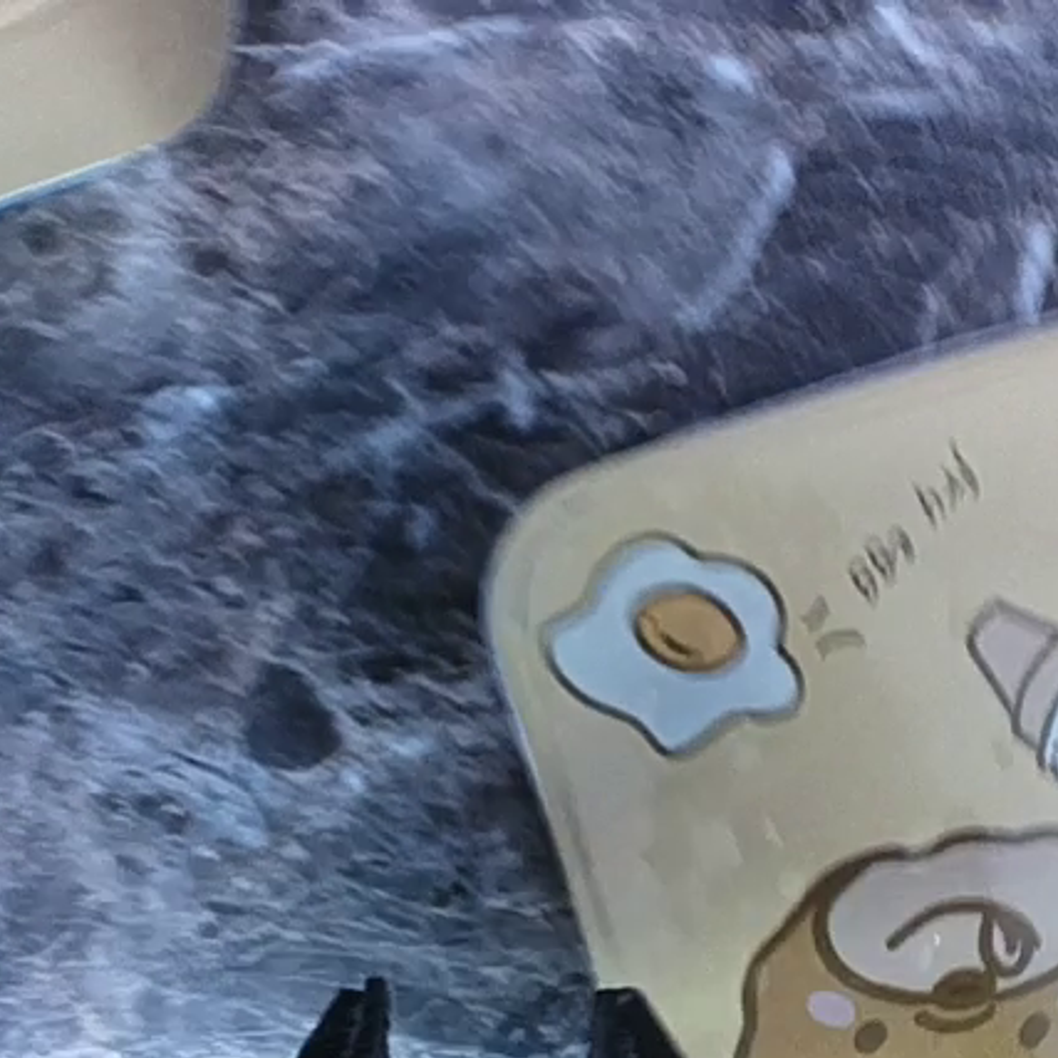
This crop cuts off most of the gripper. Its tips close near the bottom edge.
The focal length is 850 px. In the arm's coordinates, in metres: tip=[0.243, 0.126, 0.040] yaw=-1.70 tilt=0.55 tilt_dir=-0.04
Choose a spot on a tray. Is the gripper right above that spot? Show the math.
Tray: at (900, 680)
Where the gripper would land: (499, 949)
Error right in the picture ≈ 0.060 m
Error up in the picture ≈ 0.041 m
Picture right, in the arm's axes = (cos(yaw), sin(yaw)) = (cos(-1.70), sin(-1.70)) = (-0.129, -0.992)
Picture up, in the arm's axes = (-sin(yaw), cos(yaw)) = (0.992, -0.129)
Move = error right · picture right + error up · picture up = 0.060 · (-0.129, -0.992) + 0.041 · (0.992, -0.129) = (0.033, -0.065) m
Target = tip + move = (0.243, 0.126) + (0.033, -0.065) = (0.276, 0.061) m
Distance to move = √(0.033² + (-0.065)²) = 0.073 m
Lined up (within 0.02 m)? 0.073 ≥ 0.02, so no
